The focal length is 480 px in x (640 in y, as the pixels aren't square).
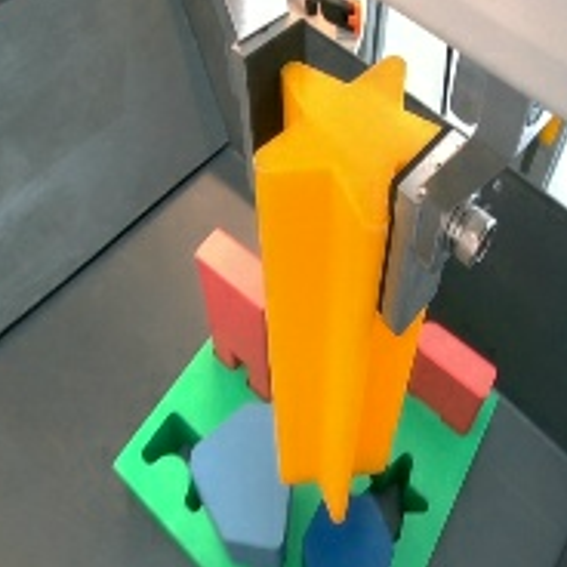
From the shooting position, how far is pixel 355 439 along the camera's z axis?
0.611 ft

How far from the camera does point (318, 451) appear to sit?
8.26 inches

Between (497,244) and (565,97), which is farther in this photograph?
(497,244)

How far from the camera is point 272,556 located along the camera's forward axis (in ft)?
0.85

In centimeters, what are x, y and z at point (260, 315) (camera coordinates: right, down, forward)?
(-1.5, 1.7, 33.0)

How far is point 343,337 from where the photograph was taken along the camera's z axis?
0.484 ft

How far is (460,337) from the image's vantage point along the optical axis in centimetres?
47.5

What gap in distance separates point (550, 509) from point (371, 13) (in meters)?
0.40

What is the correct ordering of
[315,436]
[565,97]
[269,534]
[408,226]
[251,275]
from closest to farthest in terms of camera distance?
[565,97] → [408,226] → [315,436] → [269,534] → [251,275]

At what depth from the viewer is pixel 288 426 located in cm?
19.6

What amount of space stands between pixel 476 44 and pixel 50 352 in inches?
19.70

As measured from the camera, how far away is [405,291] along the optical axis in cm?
12.2

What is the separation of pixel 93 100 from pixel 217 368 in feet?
0.93

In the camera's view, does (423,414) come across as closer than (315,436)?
No

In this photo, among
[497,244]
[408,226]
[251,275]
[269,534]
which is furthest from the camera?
[497,244]

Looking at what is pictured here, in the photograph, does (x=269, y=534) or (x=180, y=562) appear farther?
(x=180, y=562)

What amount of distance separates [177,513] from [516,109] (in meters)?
0.34

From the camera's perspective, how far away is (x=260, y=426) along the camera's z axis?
0.28 meters

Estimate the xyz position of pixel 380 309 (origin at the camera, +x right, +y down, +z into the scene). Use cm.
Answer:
(2.8, 0.6, 13.5)

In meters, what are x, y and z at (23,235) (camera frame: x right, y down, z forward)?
(-0.266, -0.036, 0.512)

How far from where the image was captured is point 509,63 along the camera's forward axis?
0.07 m

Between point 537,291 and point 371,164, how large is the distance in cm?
34.6

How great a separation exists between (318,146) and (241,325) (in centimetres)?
23.9
